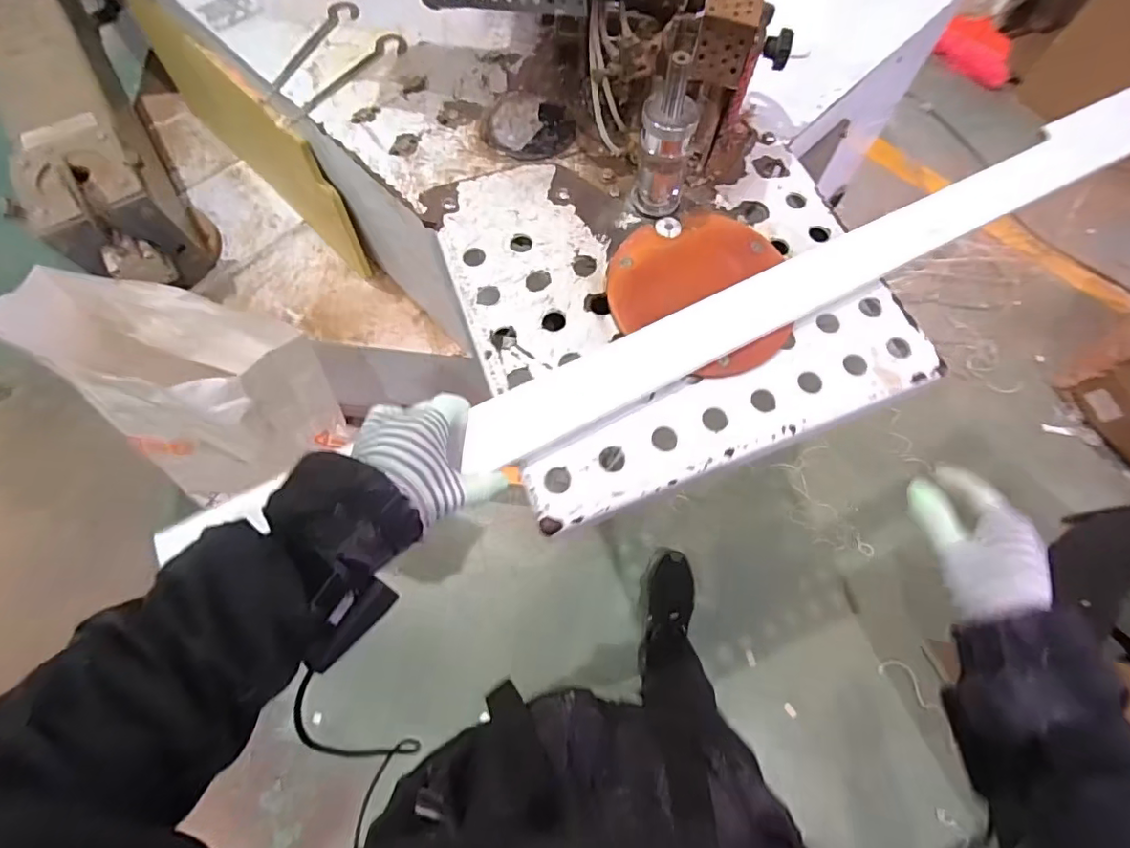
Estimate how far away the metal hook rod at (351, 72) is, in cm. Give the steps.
Edge pixels: (302, 105), (404, 38)
Real size parallel to the image plane ≈ 15.8 cm
Size in the image = √((404 − 302)² + (105 − 38)²) = 122 px
Focal length ≈ 550 px
Distance from the camera = focal length × real size / size in the image = 550 × 15.8 / 122 = 71.2 cm
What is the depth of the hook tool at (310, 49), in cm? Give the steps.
Edge pixels: (271, 86), (356, 4)
Real size parallel to the image plane ≈ 15.5 cm
Size in the image = √((356 − 271)² + (86 − 4)²) = 118 px
Distance from the camera = focal length × real size / size in the image = 550 × 15.5 / 118 = 72.2 cm
